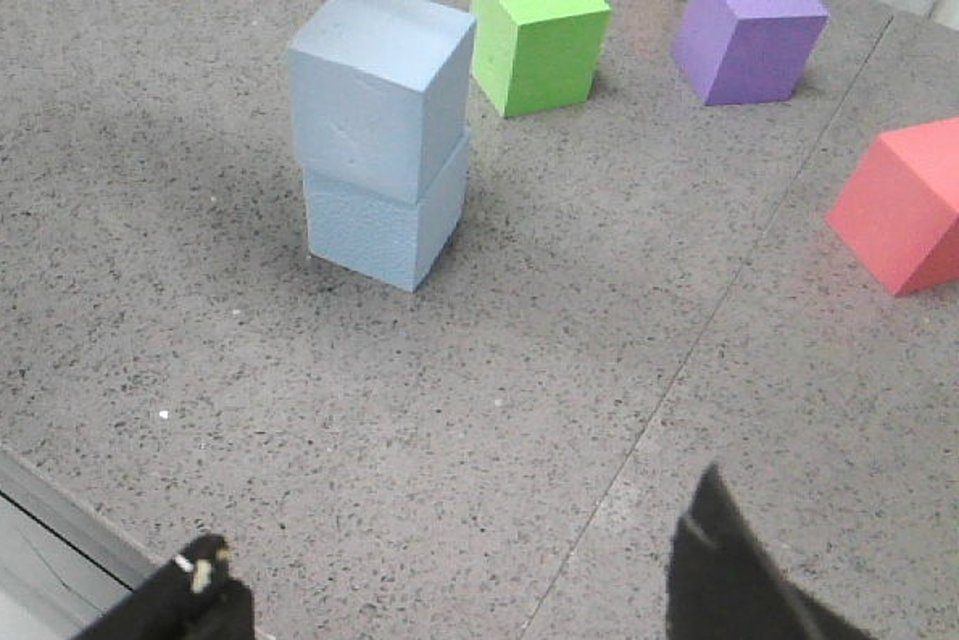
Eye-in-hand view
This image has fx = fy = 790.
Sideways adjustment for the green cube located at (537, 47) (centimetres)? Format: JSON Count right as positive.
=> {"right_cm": 5.1}
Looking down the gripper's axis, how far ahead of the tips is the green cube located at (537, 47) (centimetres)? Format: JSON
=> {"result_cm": 39.4}
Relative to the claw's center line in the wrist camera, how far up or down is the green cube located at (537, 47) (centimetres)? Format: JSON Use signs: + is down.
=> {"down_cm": -8.2}
